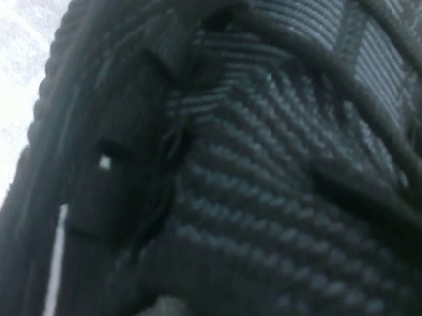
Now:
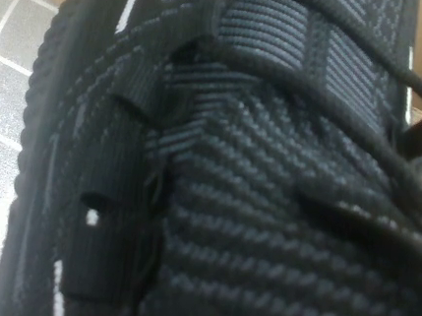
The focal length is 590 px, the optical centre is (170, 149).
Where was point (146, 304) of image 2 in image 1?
on the gripper
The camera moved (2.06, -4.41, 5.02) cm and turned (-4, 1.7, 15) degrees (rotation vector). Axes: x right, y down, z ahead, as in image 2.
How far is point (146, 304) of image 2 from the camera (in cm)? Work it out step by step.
In image 1: it moves with the camera, so can't triangulate
Depth ≈ 8.0 cm
